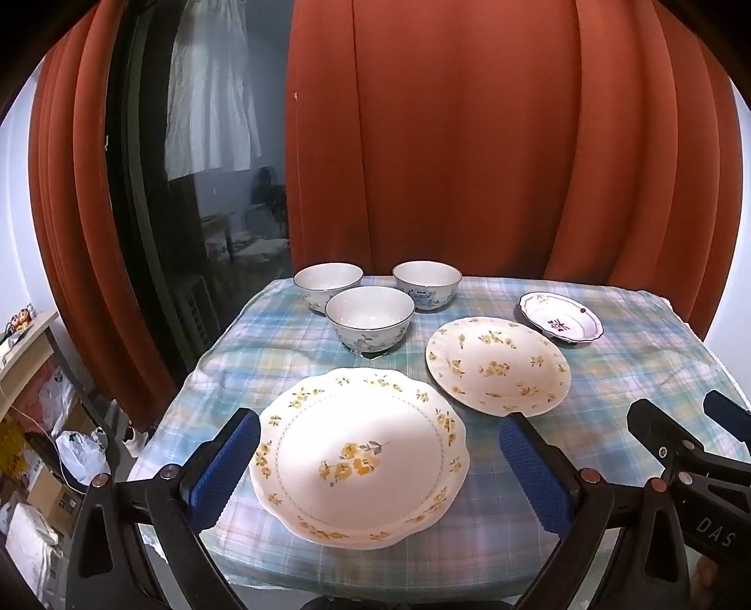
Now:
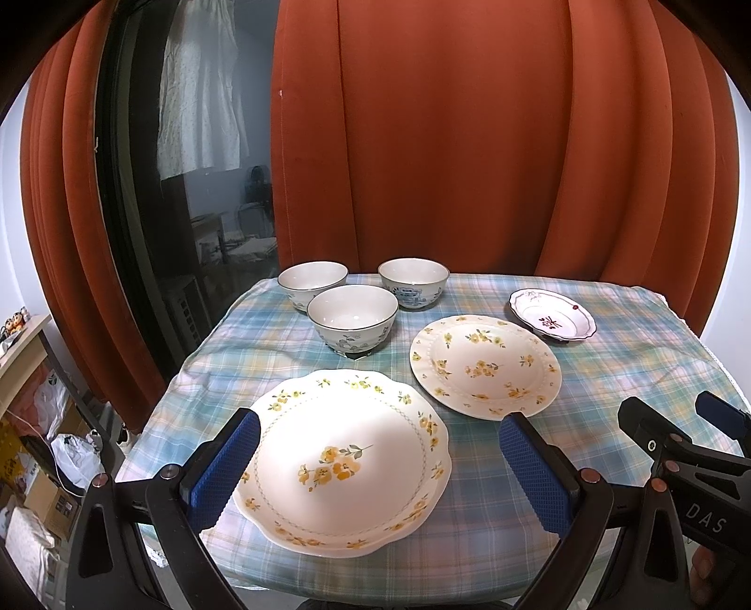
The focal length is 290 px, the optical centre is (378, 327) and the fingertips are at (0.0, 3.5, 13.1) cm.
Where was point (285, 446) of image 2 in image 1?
[306, 442]
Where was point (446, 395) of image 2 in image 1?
[462, 393]
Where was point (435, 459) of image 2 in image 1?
[453, 453]
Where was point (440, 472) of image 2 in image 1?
[459, 466]
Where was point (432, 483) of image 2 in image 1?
[450, 476]
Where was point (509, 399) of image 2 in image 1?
[522, 397]
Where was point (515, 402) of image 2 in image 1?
[527, 400]
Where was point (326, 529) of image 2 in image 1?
[349, 522]
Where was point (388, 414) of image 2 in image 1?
[406, 411]
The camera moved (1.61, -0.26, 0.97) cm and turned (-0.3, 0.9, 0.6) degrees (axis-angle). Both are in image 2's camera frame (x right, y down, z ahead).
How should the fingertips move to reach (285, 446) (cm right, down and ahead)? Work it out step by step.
In image 1: (306, 442)
Lens distortion: too large to triangulate
Estimated depth ≈ 27.0 cm
Right of the camera ≈ -9.6 cm
Down from the camera ≈ 12.2 cm
Offset = (right, down, depth) - fingertips = (-9.6, 12.2, 27.0) - (0.0, 3.5, 13.1) = (-9.6, 8.7, 13.9) cm
Would the fingertips close on that exact spot? no
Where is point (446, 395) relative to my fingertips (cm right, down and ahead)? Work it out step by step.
In image 1: (462, 393)
Lens distortion: too large to triangulate
Estimated depth ≈ 30.0 cm
Right of the camera ≈ 7.4 cm
Down from the camera ≈ 7.3 cm
Offset = (right, down, depth) - fingertips = (7.4, 7.3, 30.0) - (0.0, 3.5, 13.1) = (7.4, 3.8, 16.9) cm
Would the fingertips close on that exact spot? no
